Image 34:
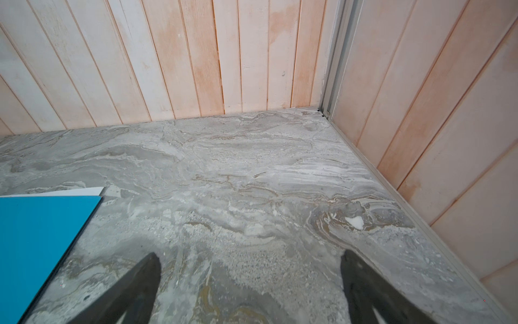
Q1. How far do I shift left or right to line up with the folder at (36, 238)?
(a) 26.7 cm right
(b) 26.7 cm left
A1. (b) 26.7 cm left

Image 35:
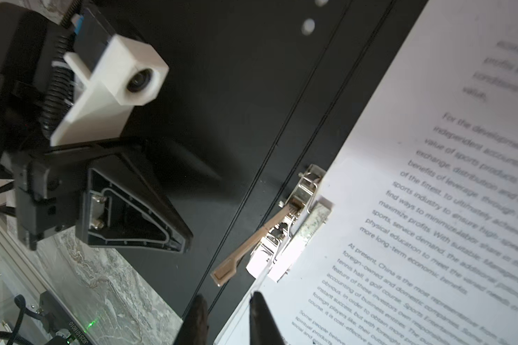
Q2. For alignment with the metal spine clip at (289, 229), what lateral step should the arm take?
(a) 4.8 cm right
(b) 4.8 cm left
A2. (a) 4.8 cm right

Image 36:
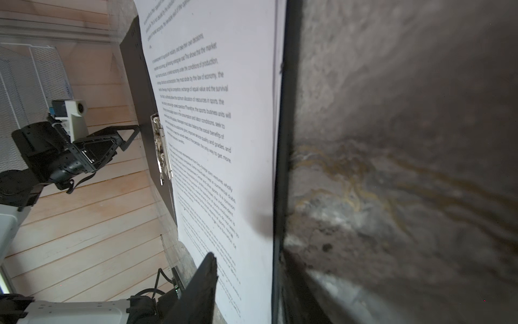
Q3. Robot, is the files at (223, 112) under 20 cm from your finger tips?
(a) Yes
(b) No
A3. (a) Yes

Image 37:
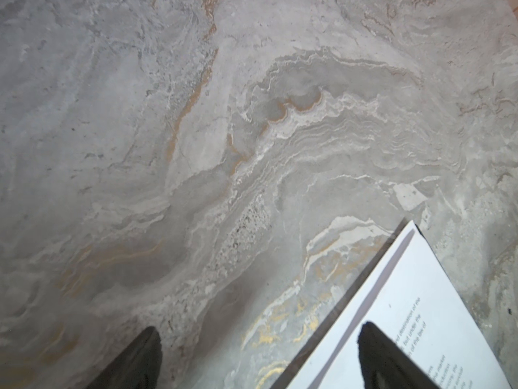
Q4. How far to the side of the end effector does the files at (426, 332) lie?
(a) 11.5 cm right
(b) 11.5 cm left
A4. (a) 11.5 cm right

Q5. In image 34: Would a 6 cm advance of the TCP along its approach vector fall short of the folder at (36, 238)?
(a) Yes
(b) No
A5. (a) Yes

